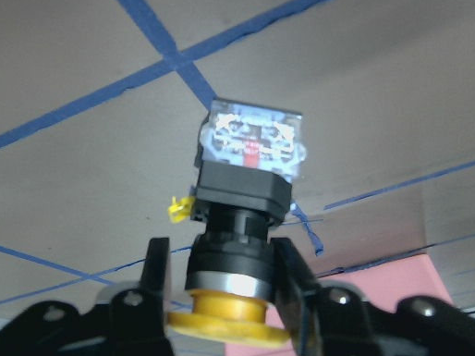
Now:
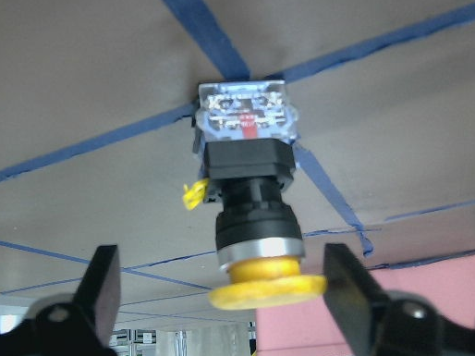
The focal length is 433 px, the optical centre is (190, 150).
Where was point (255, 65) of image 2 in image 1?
[178, 36]
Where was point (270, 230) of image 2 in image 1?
moved
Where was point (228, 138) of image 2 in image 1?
moved
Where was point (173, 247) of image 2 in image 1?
[135, 245]
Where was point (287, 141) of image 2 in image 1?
moved
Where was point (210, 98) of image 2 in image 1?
moved
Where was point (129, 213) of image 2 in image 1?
[91, 199]
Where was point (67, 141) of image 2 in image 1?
[32, 114]
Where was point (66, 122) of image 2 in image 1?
[30, 93]
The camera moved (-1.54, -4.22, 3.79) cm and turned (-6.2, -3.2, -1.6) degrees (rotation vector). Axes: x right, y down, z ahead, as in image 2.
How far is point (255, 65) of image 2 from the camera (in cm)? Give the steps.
In image 1: (178, 36)
Lens distortion: small
Without the rotation = (178, 36) rotated by (6.2, 3.2, 1.6) degrees = (206, -16)
Parallax in y = -16 − 65 = -81 px
Pixels from centre = -16 − 150 = -166 px
Depth = (focal length × move down − pixels from centre × move ahead) ÷ parallax = (433 × (-4.22) − (-166) × 3.79) ÷ (-81) = (-1827.26 − (-629.14)) ÷ (-81) = -1198.12 ÷ (-81) = 14.8 cm
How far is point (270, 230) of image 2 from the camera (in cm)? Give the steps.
In image 1: it moved, so can't triangulate
Estimated depth ≈ 13.0 cm
